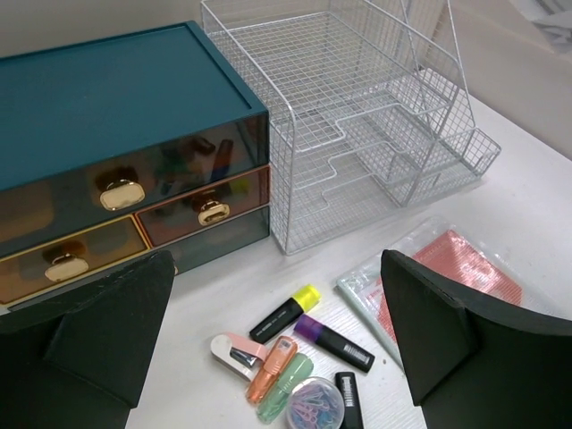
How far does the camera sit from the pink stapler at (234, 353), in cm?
41.4 cm
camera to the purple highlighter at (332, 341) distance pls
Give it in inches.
17.1 in
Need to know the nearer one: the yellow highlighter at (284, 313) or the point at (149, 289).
the point at (149, 289)
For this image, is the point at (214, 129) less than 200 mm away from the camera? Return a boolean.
false
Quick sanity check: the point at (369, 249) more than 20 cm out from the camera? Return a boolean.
true
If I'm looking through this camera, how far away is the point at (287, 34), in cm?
58.5 cm
